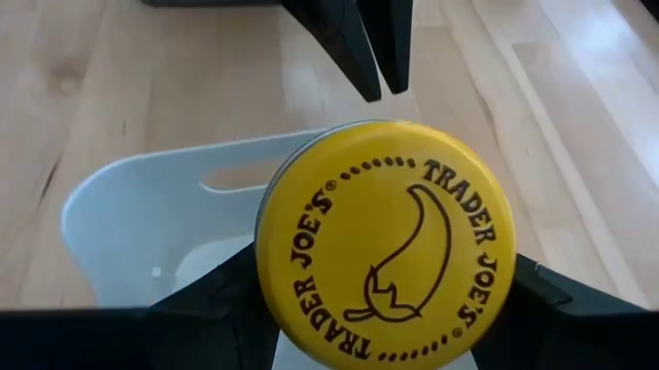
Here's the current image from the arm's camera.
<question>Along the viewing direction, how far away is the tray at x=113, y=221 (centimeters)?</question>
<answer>Roughly 12.2 centimeters from the viewpoint.</answer>
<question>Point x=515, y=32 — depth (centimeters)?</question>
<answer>I'd say 28.5 centimeters.</answer>
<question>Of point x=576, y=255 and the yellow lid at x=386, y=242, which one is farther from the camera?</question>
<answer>Looks like point x=576, y=255.</answer>
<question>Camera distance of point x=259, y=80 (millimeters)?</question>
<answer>246 millimeters or so.</answer>
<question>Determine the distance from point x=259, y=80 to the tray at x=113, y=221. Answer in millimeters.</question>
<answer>Looks like 156 millimeters.</answer>
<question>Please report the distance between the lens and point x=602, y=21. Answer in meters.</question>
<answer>I'd say 0.297 meters.</answer>
